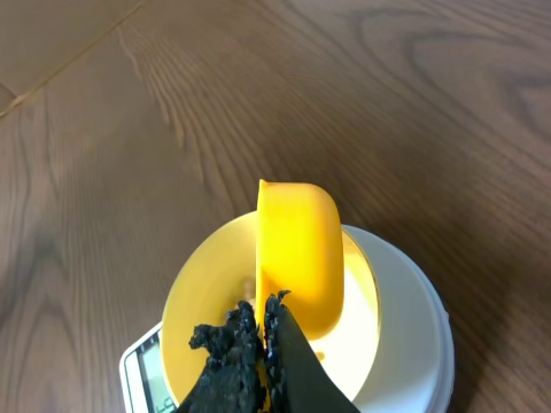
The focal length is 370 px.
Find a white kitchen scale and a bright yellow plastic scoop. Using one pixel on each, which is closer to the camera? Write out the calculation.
White kitchen scale: pixel (409, 383), depth ≈ 17.8 cm
Bright yellow plastic scoop: pixel (300, 259), depth ≈ 12.6 cm
Depths: 12.6 < 17.8
Answer: bright yellow plastic scoop
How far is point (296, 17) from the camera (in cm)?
47.7
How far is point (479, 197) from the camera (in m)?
0.25
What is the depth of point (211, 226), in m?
0.35
